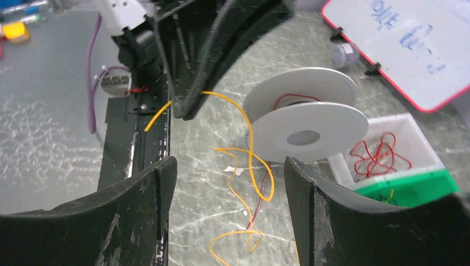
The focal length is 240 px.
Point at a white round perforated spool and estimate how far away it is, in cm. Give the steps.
Location: (332, 119)
Edge pixels: (253, 135), (367, 129)
Size in pixels = sqrt((367 - 253)^2 + (135 - 129)^2) = 114 px
Real size: about 17.7 cm
Distance = focal length * real size / size in pixels = 240 * 17.7 / 114 = 37.3 cm
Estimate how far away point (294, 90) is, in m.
0.386
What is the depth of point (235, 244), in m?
0.404
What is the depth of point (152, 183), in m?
0.108
